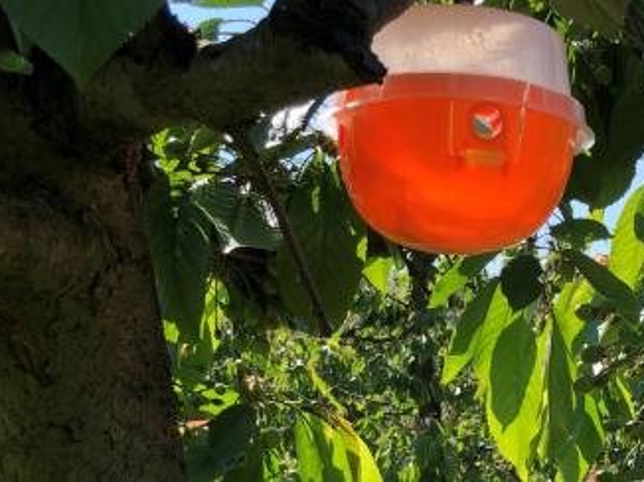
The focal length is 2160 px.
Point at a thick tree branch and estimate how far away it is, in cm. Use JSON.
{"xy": [285, 42], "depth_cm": 93.4}
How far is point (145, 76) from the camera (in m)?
1.001
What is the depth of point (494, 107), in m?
1.194
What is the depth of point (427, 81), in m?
1.186
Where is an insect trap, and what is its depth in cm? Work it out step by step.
Location: (461, 129)
Edge pixels: (392, 240), (530, 18)
Apparent size = sqrt((530 - 392)**2 + (240 - 18)**2) = 261 px
True size ~ 14.6 cm
Depth = focal length * true size / apparent size = 2160 * 14.6 / 261 = 120.8 cm
